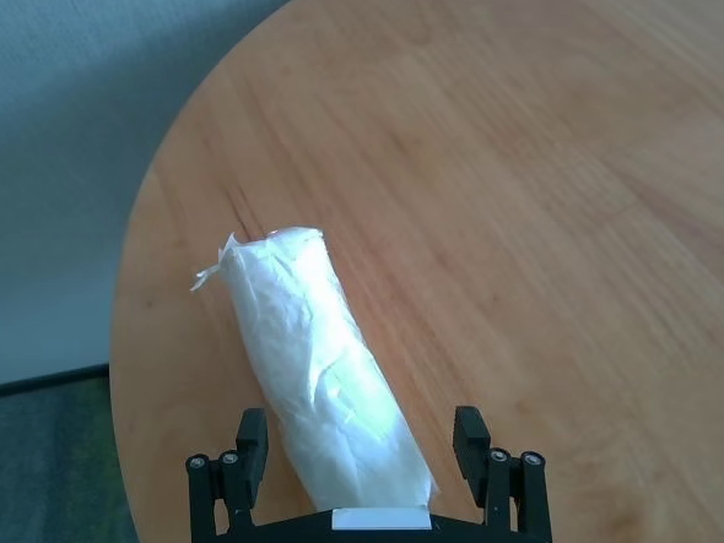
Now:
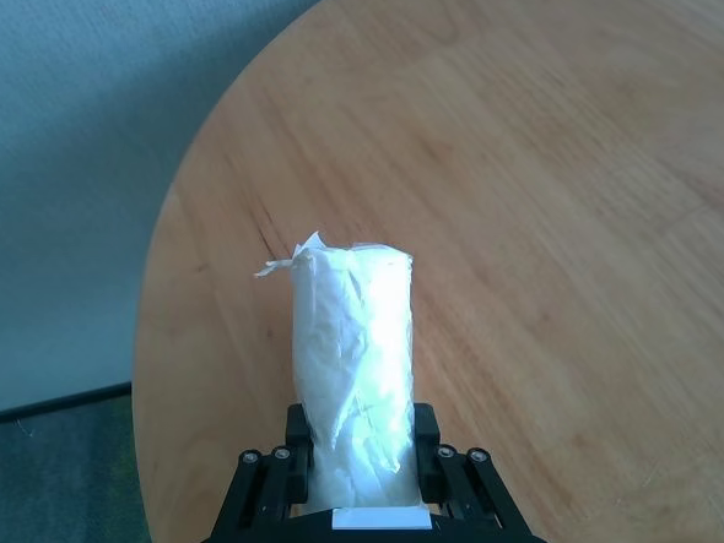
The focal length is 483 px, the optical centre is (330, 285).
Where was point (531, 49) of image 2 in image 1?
[496, 54]
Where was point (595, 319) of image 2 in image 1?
[540, 301]
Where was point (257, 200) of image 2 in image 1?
[234, 182]
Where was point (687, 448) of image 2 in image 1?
[611, 414]
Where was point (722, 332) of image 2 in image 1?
[646, 315]
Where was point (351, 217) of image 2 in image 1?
[323, 202]
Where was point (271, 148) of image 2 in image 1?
[249, 134]
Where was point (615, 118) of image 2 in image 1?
[567, 121]
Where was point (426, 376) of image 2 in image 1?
[386, 349]
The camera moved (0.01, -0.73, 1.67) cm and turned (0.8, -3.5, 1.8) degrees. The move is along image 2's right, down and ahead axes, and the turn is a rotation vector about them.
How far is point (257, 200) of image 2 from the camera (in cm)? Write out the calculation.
Match in image 1: (234, 182)
Lens distortion: small
Corrected for the turn = (234, 182) rotated by (-0.8, 3.5, -1.8) degrees = (262, 193)
Shift in y = 193 - 200 = -7 px, too small to triangulate
Depth ≈ 26.6 cm
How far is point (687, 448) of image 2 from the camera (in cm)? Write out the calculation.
Match in image 1: (611, 414)
Lens distortion: small
Corrected for the turn = (611, 414) rotated by (-0.8, 3.5, -1.8) degrees = (657, 417)
Shift in y = 417 - 448 = -31 px
Pixels from centre = 417 - 285 = 132 px
Depth = (focal length × move down - pixels from centre × move ahead) / shift = (483 × (-0.73) - 132 × 1.67) / (-31) = (-352.59 - 220.44) / (-31) = -573.03 / (-31) = 18.5 cm
